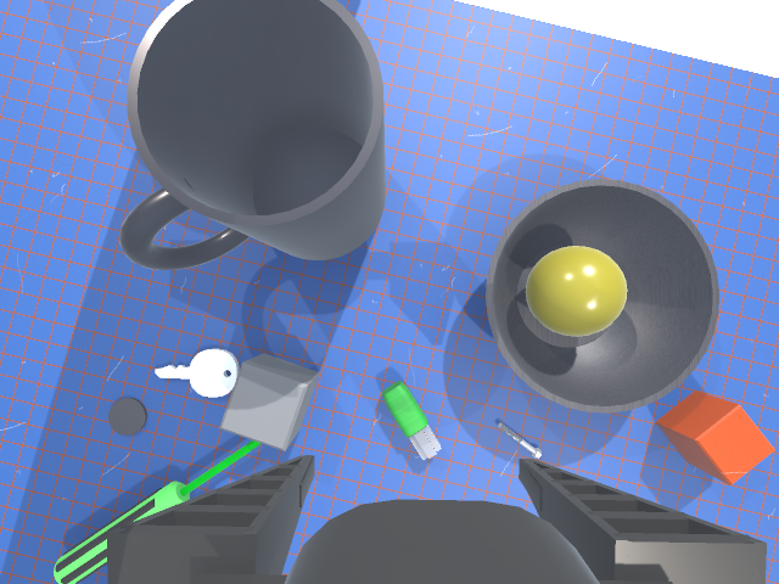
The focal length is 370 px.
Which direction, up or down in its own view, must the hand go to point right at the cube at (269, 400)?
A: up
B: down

A

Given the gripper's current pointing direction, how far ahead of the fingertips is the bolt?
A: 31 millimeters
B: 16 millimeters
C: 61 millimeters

C

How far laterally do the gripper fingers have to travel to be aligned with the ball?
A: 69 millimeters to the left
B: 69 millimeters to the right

B

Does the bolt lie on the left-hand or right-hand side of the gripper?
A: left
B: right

B

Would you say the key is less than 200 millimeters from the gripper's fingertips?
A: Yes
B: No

A

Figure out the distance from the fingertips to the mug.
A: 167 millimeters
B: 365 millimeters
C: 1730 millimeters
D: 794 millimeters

A

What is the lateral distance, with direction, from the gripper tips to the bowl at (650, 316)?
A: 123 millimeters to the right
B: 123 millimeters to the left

A

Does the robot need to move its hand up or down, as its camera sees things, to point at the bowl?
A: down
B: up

B

